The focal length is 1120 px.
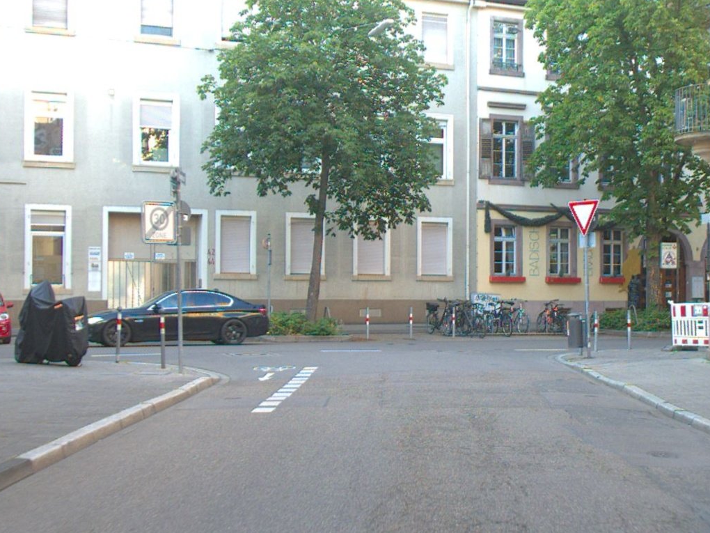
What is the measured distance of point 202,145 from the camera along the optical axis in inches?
1547

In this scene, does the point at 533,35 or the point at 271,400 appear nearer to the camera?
the point at 271,400

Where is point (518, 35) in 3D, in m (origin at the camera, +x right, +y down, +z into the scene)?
(6.42, -8.63, 43.66)

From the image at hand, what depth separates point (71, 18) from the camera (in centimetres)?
3803

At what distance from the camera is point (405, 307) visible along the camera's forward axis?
4168 centimetres

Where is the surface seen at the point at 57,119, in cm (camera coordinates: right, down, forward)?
(-975, -462, 3800)

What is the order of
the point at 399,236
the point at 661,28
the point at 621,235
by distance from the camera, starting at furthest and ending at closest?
1. the point at 621,235
2. the point at 399,236
3. the point at 661,28

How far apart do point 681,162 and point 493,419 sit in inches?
1148

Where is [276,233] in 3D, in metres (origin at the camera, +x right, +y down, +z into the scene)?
(-2.76, -1.11, 40.13)

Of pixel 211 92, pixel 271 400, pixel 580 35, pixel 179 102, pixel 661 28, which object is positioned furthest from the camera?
pixel 179 102

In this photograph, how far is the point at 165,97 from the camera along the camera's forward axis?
38.9m

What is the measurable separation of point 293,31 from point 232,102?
3.01 meters

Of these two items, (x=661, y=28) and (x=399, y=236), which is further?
(x=399, y=236)

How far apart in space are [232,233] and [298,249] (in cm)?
246

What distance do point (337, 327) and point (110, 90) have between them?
11244 mm

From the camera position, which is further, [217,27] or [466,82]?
[466,82]

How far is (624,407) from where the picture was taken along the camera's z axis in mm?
14542

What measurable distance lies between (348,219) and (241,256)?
492 centimetres

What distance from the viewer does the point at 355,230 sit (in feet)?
121

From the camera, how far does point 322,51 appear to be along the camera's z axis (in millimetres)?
33972

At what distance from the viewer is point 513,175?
43.7 m

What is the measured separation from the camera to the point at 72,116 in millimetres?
37921

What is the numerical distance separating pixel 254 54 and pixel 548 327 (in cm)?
1360
